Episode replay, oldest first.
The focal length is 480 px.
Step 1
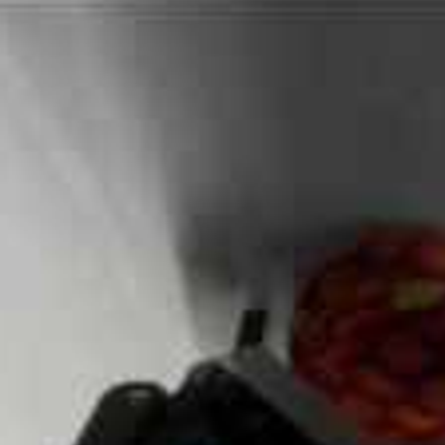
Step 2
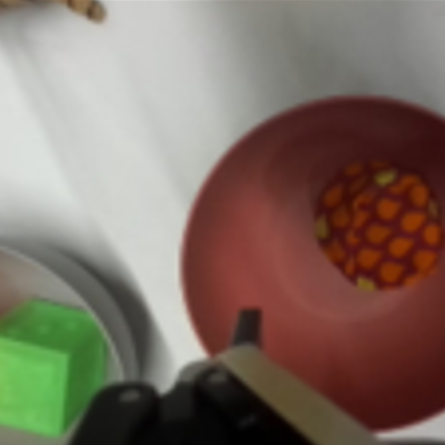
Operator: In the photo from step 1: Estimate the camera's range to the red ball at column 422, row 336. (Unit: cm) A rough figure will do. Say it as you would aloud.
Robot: Eleven centimetres
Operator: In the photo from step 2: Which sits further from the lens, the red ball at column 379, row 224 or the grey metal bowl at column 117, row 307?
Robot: The grey metal bowl
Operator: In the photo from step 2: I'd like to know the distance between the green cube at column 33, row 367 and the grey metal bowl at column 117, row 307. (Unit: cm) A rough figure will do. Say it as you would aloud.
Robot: Five centimetres
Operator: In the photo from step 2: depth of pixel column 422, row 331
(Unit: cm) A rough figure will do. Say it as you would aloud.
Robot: Twenty-seven centimetres
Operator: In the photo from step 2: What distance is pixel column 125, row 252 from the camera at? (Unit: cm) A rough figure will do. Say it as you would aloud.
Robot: Thirty-two centimetres
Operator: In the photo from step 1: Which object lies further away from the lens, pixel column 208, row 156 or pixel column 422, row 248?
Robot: Pixel column 208, row 156
